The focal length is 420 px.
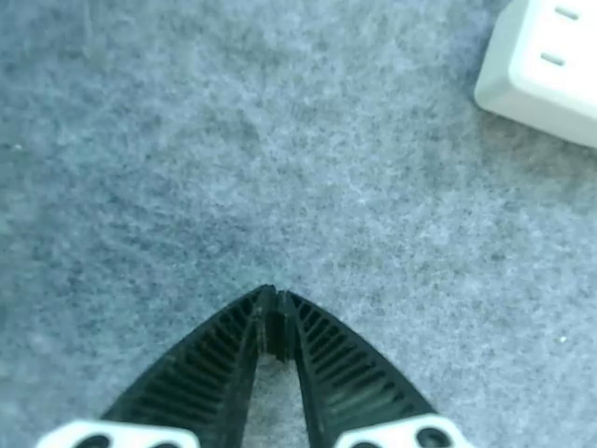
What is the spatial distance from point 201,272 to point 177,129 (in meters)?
0.044

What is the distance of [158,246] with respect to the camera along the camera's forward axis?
0.129m

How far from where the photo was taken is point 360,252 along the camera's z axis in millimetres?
133

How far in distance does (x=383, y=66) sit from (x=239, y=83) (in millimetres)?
45

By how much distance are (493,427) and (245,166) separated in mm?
115

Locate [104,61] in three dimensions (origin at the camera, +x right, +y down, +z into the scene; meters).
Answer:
(-0.061, -0.049, 0.125)

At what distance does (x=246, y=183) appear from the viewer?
0.425ft

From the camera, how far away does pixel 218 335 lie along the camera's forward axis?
103 mm

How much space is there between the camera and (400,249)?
0.438ft

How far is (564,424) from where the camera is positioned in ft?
0.451

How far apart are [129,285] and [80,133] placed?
47 millimetres

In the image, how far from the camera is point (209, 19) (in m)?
0.126

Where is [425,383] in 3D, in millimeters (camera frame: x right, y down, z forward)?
(37, 50, 134)

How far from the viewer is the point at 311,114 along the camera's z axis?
13.0 cm

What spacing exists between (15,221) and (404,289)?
12.0 centimetres

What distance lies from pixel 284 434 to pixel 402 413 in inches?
2.50

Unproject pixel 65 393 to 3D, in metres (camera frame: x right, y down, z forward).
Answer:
(-0.073, 0.051, 0.127)

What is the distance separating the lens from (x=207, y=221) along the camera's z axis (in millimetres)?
129
